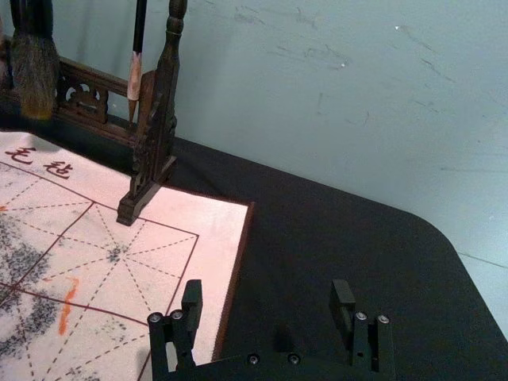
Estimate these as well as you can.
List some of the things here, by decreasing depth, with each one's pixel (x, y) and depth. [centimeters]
- dark wooden brush stand: [83, 91], 27.2 cm
- calligraphy brush: [135, 71], 24.4 cm
- calligraphy brush: [35, 58], 23.4 cm
- white calligraphy felt mat: [79, 286], 21.8 cm

